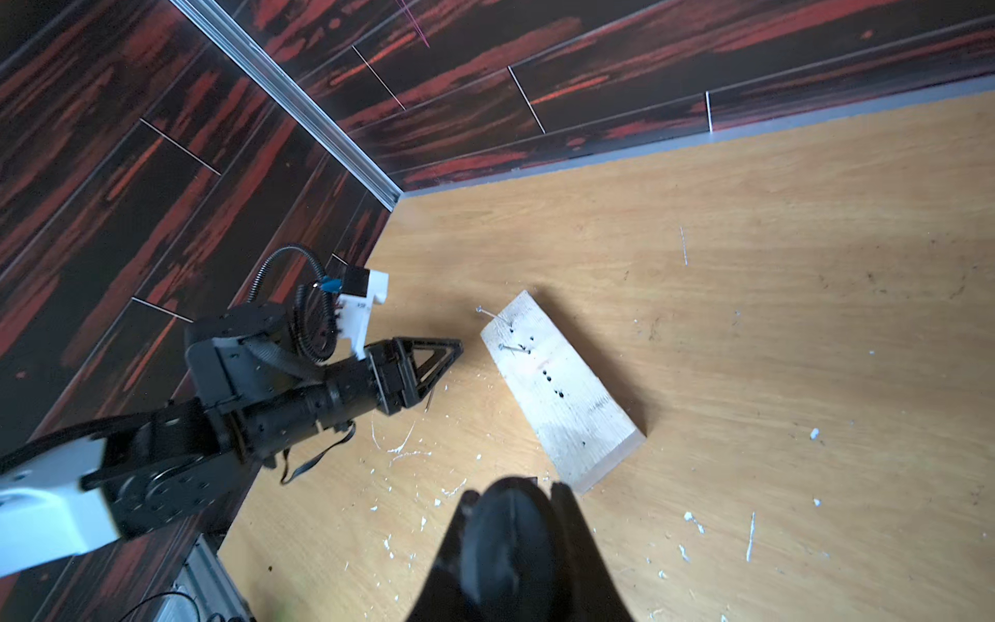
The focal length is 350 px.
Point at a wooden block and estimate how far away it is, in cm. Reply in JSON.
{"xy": [588, 435], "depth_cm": 31.3}
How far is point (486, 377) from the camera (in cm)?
45.2
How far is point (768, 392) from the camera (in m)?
0.291
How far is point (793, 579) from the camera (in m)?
0.238
